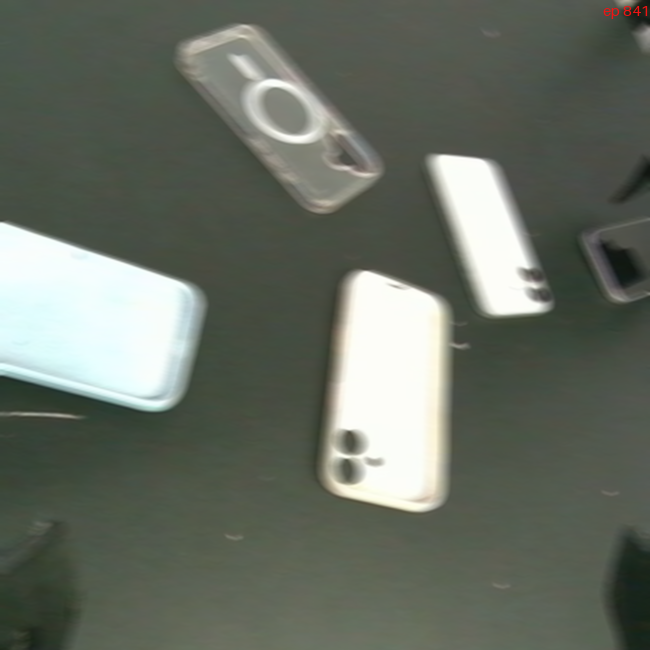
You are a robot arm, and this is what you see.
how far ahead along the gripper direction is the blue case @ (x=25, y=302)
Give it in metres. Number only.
0.203
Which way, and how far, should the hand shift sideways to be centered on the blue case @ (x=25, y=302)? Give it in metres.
0.162 left
